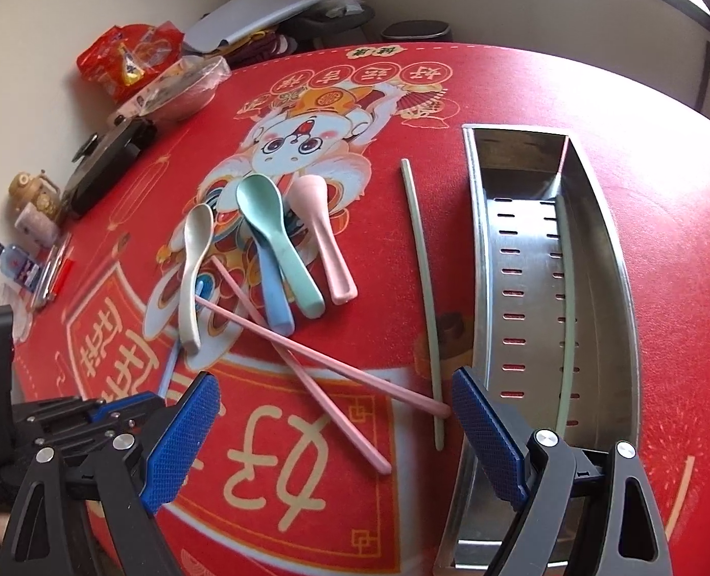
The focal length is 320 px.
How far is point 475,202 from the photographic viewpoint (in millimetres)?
174

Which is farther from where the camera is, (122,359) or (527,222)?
(122,359)

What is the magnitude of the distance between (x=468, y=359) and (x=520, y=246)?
8.8 cm

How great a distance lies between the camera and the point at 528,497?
0.06 meters

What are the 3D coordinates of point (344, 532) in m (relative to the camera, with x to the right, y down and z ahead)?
(-0.003, 0.138, 0.139)

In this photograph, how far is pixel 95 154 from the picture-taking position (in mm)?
433

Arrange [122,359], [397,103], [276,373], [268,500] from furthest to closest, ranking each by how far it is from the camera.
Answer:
[397,103]
[122,359]
[276,373]
[268,500]

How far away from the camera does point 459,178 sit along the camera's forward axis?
24.0 centimetres

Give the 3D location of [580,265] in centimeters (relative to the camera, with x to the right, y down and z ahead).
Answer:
(15.5, -1.6, 17.6)

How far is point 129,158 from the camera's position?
0.46 meters

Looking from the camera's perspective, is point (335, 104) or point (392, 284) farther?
point (335, 104)

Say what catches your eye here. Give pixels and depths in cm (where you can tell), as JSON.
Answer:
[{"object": "long steel tray", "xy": [608, 271]}, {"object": "blue spoon", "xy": [276, 291], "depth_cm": 20.8}, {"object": "pink spoon", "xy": [327, 240], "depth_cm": 23.1}, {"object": "red printed worktop", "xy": [684, 271]}, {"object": "green spoon", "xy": [276, 240], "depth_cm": 22.2}]

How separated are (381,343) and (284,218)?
5.60 inches

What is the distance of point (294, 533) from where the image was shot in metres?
0.14

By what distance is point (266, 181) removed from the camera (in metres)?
0.26

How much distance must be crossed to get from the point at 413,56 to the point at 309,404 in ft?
1.57

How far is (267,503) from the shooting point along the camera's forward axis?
156 millimetres

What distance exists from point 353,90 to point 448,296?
12.37 inches
